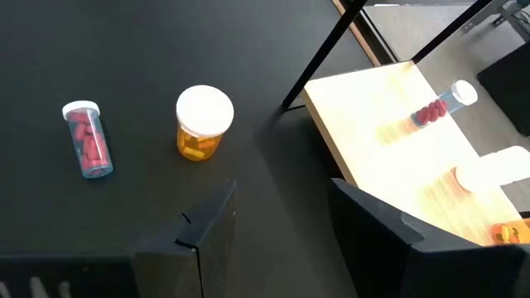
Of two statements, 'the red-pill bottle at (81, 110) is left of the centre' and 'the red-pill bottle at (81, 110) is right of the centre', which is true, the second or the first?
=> the first
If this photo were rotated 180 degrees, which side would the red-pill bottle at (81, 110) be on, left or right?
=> right
